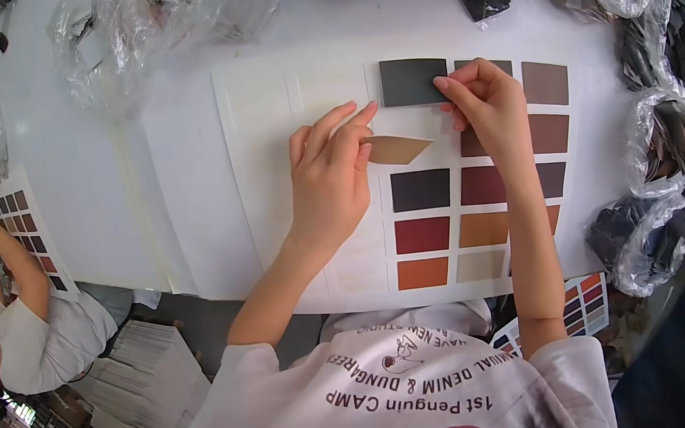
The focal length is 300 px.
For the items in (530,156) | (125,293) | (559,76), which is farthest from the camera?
(125,293)

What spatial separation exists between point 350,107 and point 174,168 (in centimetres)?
24.1

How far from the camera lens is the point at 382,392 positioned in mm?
242

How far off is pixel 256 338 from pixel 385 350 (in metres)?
0.167

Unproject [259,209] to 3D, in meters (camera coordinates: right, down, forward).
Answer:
(-0.103, -0.005, 0.366)

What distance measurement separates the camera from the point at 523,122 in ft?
0.746

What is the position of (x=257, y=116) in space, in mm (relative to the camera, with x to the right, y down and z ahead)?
(-92, -108, 312)

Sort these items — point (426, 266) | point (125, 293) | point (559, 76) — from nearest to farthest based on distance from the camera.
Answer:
point (559, 76) → point (426, 266) → point (125, 293)

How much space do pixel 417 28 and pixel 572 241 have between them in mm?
345

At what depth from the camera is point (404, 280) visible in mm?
395

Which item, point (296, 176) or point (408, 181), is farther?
point (408, 181)

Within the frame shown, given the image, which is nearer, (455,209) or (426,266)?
(455,209)

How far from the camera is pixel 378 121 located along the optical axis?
0.303 meters

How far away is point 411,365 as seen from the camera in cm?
27.9

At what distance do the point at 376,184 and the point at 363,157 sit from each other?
9.0 cm

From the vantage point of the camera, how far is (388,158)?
270mm

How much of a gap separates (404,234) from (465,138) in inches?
5.39

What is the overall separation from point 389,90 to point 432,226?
169 mm

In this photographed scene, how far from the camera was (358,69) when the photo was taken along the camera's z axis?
11.24 inches

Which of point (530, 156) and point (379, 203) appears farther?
point (379, 203)

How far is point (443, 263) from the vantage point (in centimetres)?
38.0

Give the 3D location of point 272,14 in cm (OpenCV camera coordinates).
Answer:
(-7.0, -20.9, 25.9)

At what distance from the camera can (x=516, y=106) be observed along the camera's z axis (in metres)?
0.224
